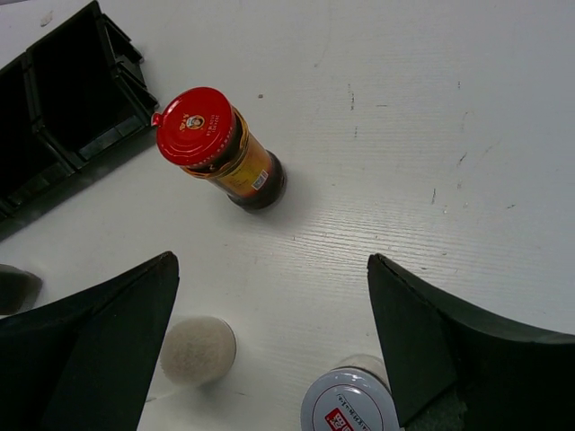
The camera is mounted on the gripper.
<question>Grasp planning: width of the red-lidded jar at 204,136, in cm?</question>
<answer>5.8 cm</answer>
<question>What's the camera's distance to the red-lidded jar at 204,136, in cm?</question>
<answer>25.9 cm</answer>
